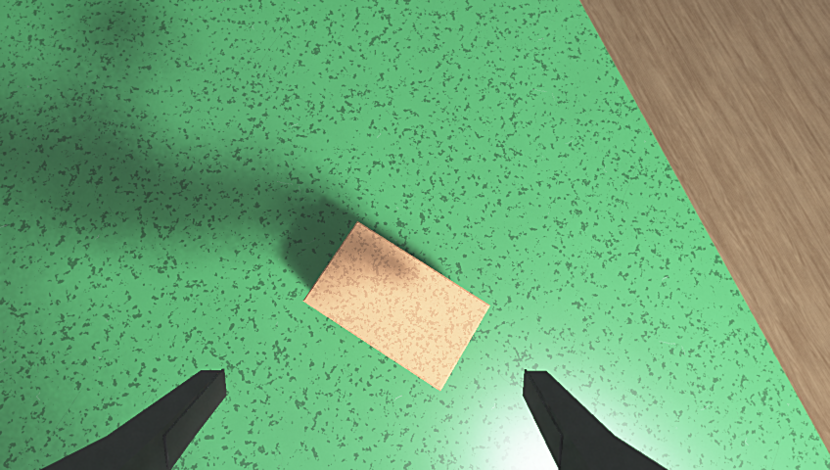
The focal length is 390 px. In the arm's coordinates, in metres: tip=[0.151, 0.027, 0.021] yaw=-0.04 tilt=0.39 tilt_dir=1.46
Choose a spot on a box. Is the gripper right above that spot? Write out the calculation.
Box: at (397, 305)
Spot straight below the gripper: (385, 347)
Gap right in the image: about 0.007 m
Gap up in the image: about 0.025 m
Image right, in the arm's axes = (cos(yaw), sin(yaw)) = (cos(-0.04), sin(-0.04)) = (0.999, -0.040)
Image up, in the arm's axes = (-sin(yaw), cos(yaw)) = (0.040, 0.999)
Move = gap right * image right + gap up * image up = 0.007 * (0.999, -0.040) + 0.025 * (0.040, 0.999) = (0.008, 0.025) m
Target = tip + move = (0.151, 0.027) + (0.008, 0.025) = (0.159, 0.052) m
Distance to move = sqrt(0.008^2 + 0.025^2) = 0.026 m
Lined up (within 0.02 m)? 0.026 >= 0.02, so no
